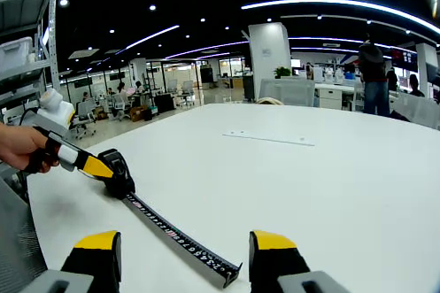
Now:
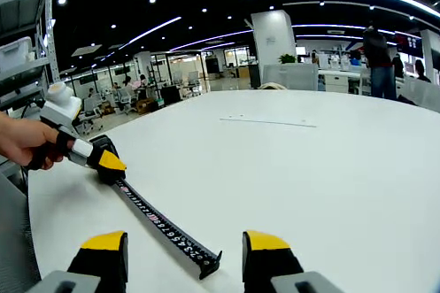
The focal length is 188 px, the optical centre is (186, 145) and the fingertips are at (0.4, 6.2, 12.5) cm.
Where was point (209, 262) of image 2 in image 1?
[231, 273]
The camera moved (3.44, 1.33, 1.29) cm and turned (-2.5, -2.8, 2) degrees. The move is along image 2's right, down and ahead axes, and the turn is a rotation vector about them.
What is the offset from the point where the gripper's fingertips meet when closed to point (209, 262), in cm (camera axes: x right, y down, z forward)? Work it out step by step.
Match in image 1: (231, 273)
Lens distortion: too large to triangulate
Depth by eye ≈ 14.1 cm
Right of the camera ≈ 2.0 cm
Down from the camera ≈ 10.2 cm
Offset = (right, down, depth) − fingertips = (2.0, 10.2, 14.1) − (0.4, 6.2, 12.5) = (1.6, 4.0, 1.6) cm
Between the fingers? no
